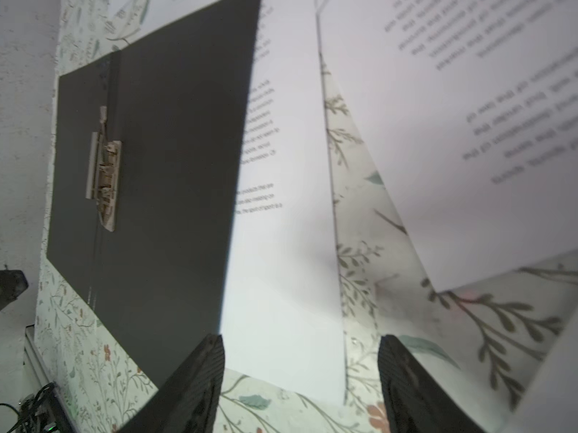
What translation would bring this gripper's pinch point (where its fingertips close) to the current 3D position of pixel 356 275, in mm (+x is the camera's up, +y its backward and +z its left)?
(20, -25, -30)

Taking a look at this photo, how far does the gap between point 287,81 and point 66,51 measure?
0.528 meters

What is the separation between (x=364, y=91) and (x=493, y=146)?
0.061 m

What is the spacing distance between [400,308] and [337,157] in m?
0.076

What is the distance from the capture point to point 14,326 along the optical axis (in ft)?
1.817

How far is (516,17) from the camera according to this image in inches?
3.32

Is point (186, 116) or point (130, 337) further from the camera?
point (130, 337)

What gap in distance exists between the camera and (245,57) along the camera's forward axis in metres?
0.171

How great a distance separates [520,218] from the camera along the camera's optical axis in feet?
0.274

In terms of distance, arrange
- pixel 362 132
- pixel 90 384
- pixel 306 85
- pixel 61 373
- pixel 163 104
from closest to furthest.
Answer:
pixel 362 132 < pixel 306 85 < pixel 163 104 < pixel 90 384 < pixel 61 373

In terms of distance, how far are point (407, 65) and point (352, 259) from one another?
3.55 inches

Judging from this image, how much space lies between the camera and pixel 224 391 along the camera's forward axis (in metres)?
0.177

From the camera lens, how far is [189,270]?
0.203 metres

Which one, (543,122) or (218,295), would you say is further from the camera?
(218,295)

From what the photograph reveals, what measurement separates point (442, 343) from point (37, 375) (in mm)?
709

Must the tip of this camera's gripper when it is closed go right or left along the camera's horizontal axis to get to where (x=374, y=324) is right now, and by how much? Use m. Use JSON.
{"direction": "right", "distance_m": 0.037}

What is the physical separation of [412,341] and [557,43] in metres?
0.119

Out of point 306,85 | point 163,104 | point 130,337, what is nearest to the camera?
point 306,85

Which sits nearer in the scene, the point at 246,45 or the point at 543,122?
the point at 543,122

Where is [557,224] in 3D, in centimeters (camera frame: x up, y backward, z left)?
(-0.3, -7.8, -9.3)

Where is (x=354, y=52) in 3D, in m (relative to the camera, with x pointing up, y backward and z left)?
(0.080, -0.123, -0.034)

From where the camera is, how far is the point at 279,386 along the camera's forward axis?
14.8cm

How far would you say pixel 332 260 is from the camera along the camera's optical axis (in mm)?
128

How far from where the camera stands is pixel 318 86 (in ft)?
0.444

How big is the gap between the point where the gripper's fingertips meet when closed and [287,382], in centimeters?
6.5

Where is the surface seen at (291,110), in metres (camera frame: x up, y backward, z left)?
(0.060, -0.146, -0.002)

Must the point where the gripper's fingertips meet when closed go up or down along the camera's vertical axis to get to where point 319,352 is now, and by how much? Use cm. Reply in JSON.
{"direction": "down", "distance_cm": 2.1}
